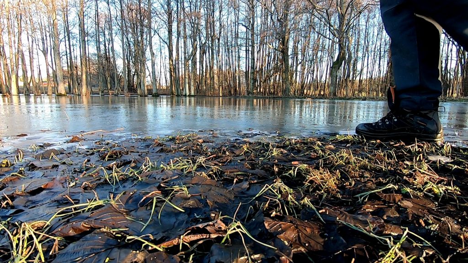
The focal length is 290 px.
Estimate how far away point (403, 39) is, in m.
0.924
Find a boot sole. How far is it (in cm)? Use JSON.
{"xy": [402, 137], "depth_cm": 97.2}
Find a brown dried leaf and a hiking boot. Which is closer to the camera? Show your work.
Brown dried leaf: pixel (297, 233), depth ≈ 46.0 cm
Hiking boot: pixel (404, 126), depth ≈ 96.3 cm
Compare the depths: 46.0 < 96.3
Closer: brown dried leaf
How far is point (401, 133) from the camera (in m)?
0.966
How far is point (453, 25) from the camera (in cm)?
75.6
